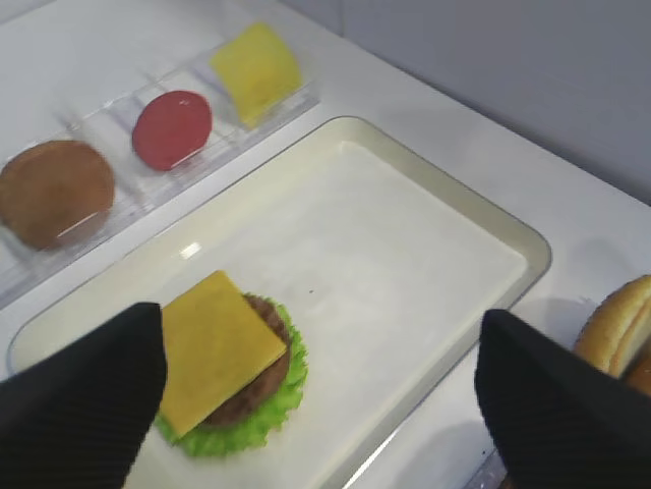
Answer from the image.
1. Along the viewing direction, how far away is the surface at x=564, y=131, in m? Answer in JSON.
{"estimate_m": 0.470}
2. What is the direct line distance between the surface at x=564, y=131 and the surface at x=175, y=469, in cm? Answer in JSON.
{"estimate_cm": 43.2}
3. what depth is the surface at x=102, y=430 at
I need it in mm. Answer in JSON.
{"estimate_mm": 91}
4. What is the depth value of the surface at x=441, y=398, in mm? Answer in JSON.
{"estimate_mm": 355}
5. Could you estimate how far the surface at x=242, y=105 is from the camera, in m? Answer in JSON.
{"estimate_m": 0.514}
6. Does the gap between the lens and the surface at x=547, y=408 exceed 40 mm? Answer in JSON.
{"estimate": true}
